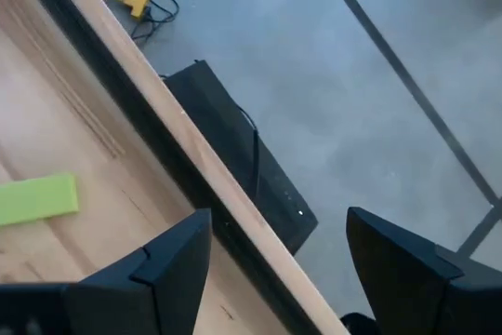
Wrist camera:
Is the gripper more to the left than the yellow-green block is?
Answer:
no
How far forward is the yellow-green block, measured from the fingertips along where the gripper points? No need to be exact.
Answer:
96 mm
